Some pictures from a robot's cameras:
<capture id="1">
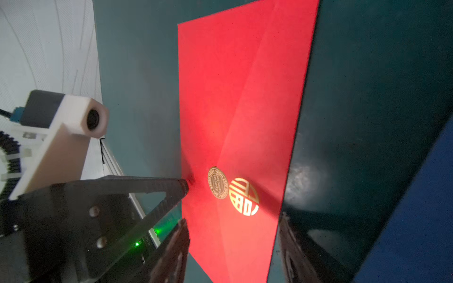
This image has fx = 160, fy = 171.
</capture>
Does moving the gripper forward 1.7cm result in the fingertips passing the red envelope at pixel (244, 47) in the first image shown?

nope

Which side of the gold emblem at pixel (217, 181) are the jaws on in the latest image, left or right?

right

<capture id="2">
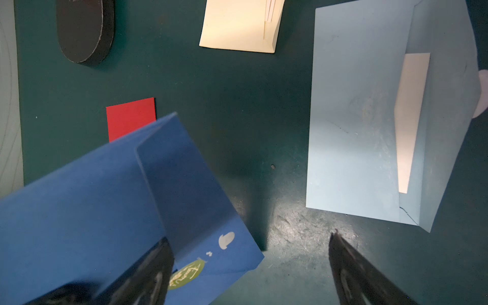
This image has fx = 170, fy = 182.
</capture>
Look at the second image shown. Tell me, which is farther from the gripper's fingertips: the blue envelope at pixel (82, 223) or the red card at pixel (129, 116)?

the red card

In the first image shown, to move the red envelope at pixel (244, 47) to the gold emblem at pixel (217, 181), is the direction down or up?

down

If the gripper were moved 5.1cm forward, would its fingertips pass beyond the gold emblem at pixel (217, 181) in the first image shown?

yep

